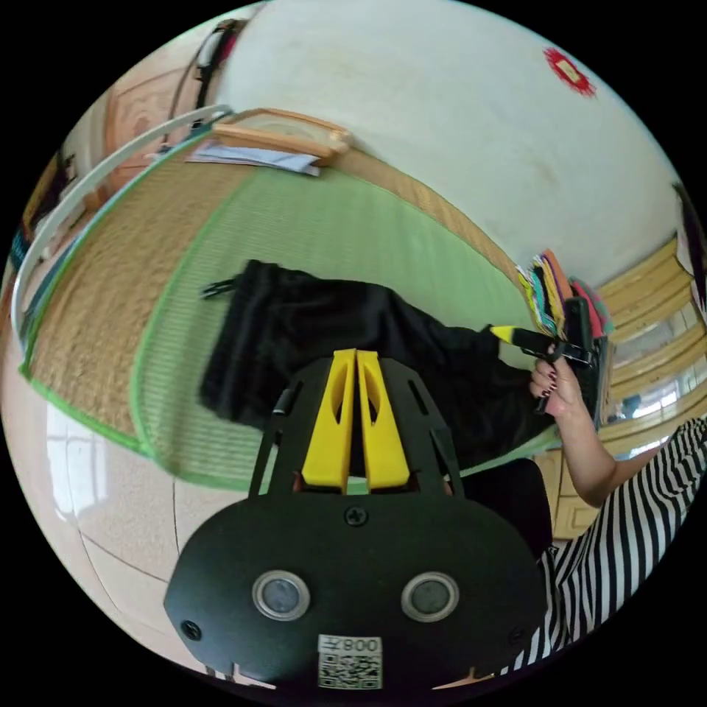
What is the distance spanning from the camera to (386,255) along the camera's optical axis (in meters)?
0.29

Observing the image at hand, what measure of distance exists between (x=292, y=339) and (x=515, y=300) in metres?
0.68

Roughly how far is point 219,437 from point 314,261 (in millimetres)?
213

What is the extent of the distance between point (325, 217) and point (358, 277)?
115mm

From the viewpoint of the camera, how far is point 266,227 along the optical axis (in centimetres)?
21.5

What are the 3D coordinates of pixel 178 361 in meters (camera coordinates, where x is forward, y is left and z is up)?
(0.138, 0.150, -0.001)

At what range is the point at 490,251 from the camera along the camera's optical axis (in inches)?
21.75

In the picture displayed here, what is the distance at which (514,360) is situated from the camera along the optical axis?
0.39 metres

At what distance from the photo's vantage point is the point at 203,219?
0.18m

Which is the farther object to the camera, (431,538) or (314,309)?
(314,309)

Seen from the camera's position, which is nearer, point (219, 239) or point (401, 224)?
point (219, 239)

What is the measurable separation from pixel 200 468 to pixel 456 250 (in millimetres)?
577

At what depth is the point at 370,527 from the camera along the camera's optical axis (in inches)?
1.73

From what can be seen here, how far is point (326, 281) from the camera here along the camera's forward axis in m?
0.20

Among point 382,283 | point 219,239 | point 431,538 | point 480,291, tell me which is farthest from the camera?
point 480,291

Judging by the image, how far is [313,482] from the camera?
61mm

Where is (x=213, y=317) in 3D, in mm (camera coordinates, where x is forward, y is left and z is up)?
(163, 130, 40)

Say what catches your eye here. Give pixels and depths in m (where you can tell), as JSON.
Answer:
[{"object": "green woven mat", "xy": [353, 228], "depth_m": 0.281}, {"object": "pale plastered wall", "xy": [442, 110]}, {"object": "tan straw mat", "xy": [103, 280]}, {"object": "tiled floor", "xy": [96, 501]}]
